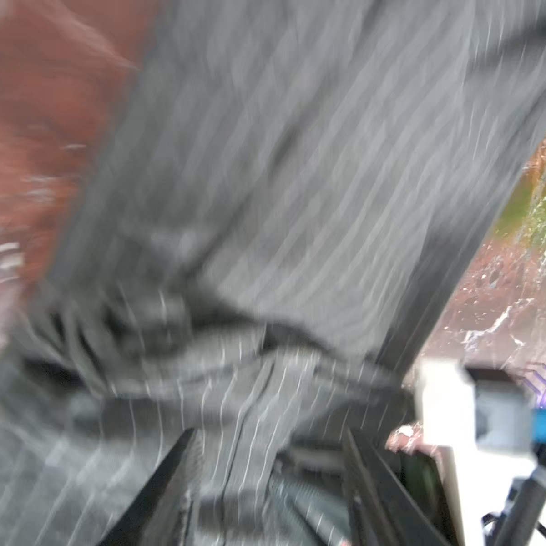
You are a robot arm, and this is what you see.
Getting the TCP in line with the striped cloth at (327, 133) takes 0.025 m to the right and 0.079 m up.
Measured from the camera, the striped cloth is 0.128 m away.
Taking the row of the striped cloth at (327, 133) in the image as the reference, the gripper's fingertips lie below it.
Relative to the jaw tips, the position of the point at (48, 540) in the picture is lower.
